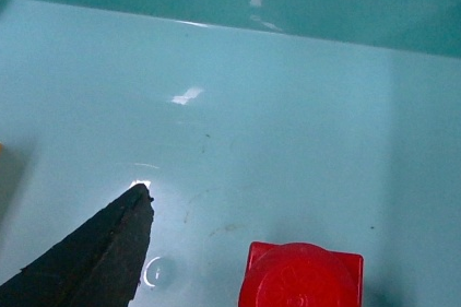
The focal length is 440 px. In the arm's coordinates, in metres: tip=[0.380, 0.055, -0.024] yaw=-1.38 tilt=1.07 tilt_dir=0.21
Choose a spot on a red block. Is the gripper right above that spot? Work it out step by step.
Red block: at (297, 300)
Spot straight below the gripper: (326, 257)
Offset right in the picture: about -0.008 m
Offset up in the picture: about -0.021 m
Picture right, in the arm's axes = (cos(yaw), sin(yaw)) = (cos(-1.38), sin(-1.38)) = (0.190, -0.982)
Picture up, in the arm's axes = (-sin(yaw), cos(yaw)) = (0.982, 0.190)
Move = offset right * picture right + offset up * picture up = -0.008 * (0.190, -0.982) + (-0.021) * (0.982, 0.190) = (-0.022, 0.004) m
Target = tip + move = (0.380, 0.055) + (-0.022, 0.004) = (0.358, 0.059) m
Distance to move = sqrt((-0.022)^2 + 0.004^2) = 0.022 m
Lined up (within 0.02 m)? 0.022 >= 0.02, so no
